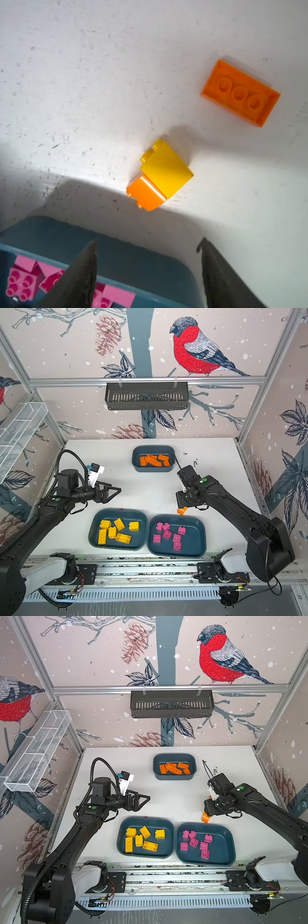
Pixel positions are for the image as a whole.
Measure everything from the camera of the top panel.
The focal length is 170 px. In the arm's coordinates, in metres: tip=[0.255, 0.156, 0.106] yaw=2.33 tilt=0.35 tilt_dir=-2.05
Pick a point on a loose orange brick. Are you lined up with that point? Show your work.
Loose orange brick: pixel (240, 93)
Where the gripper would land: (157, 199)
Offset right in the picture ≈ 0.075 m
Offset up in the picture ≈ 0.090 m
Picture right, in the arm's axes = (cos(yaw), sin(yaw)) = (cos(2.33), sin(2.33)) = (-0.688, 0.725)
Picture up, in the arm's axes = (-sin(yaw), cos(yaw)) = (-0.725, -0.688)
Move = offset right × picture right + offset up × picture up = 0.075 × (-0.688, 0.725) + 0.090 × (-0.725, -0.688) = (-0.117, -0.008) m
Target = tip + move = (0.255, 0.156) + (-0.117, -0.008) = (0.138, 0.148) m
Length of the move = √((-0.117)² + (-0.008)²) = 0.117 m
Lined up (within 0.02 m)? 0.117 ≥ 0.02, so no
